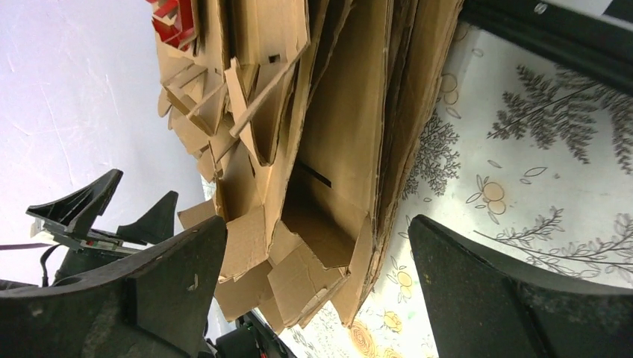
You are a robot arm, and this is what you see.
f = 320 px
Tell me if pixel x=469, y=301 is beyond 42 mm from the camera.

Yes

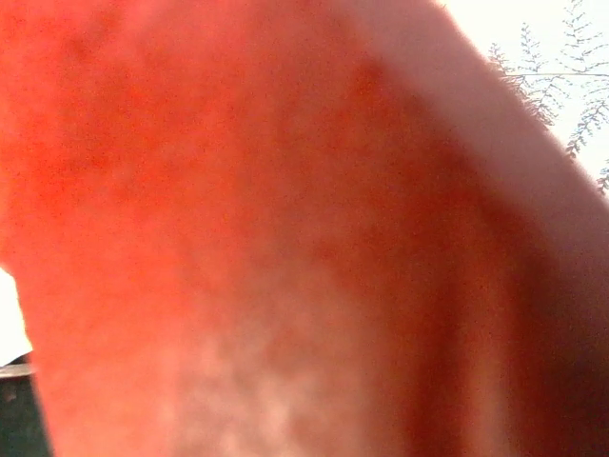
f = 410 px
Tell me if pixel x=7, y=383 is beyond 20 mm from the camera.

Yes

